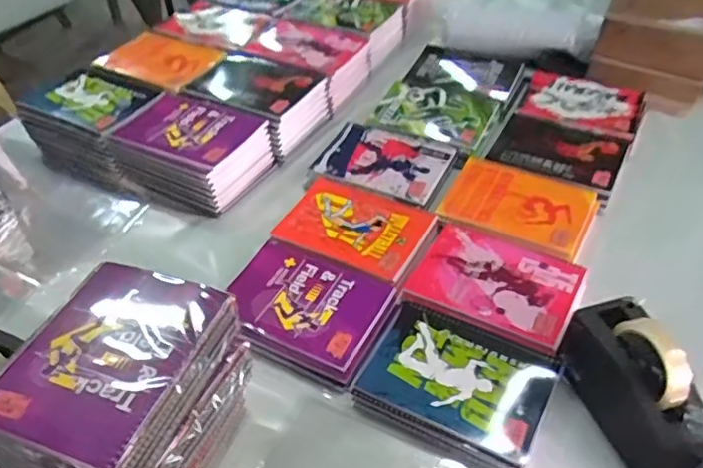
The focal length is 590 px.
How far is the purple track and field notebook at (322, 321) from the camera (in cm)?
73.5
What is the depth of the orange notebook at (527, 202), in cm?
84.1
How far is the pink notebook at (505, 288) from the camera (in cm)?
74.8
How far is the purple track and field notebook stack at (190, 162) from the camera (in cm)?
91.2
